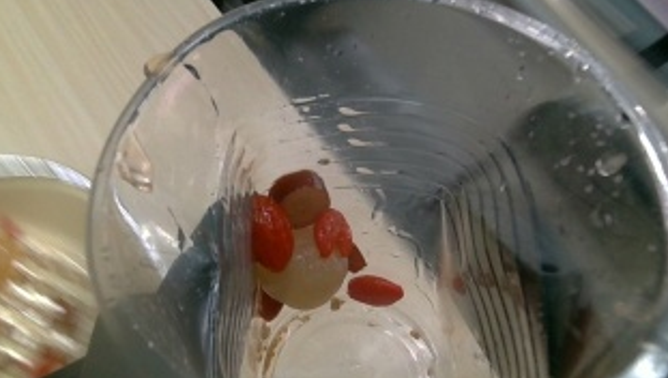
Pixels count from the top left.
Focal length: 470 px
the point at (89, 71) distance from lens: 40 cm.
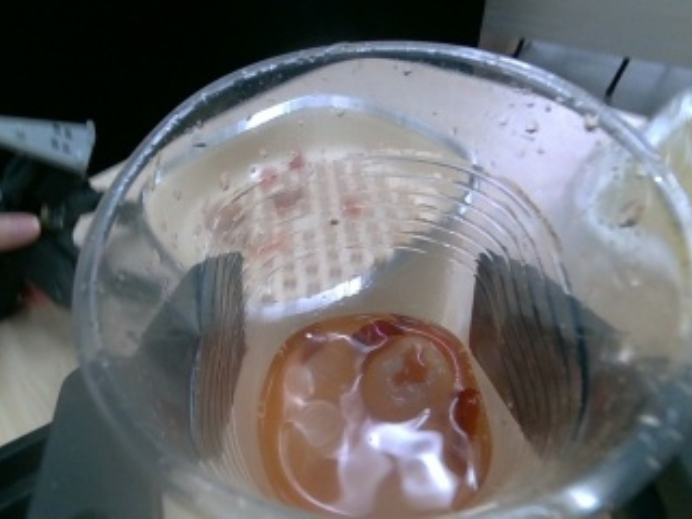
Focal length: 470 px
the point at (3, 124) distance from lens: 27 cm.
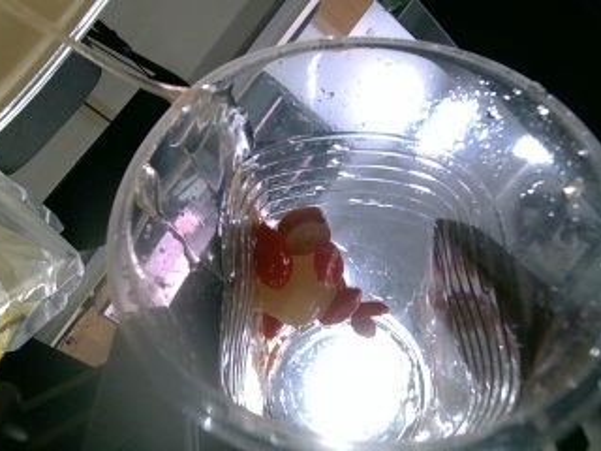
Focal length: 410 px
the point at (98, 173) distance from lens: 91 cm.
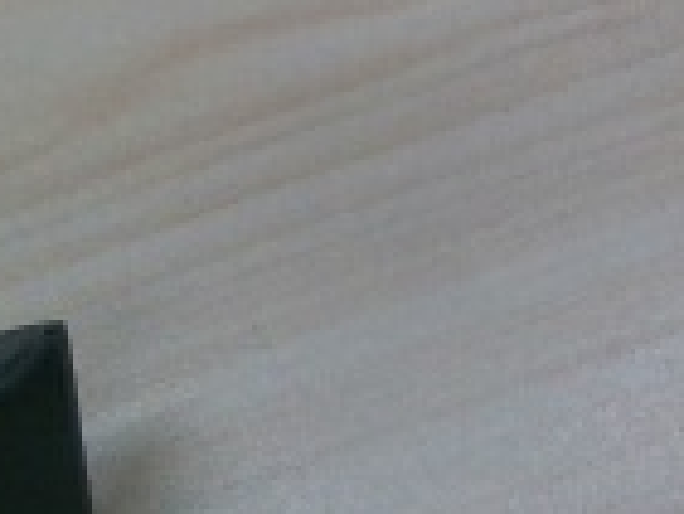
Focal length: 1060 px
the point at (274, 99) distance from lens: 15 cm.
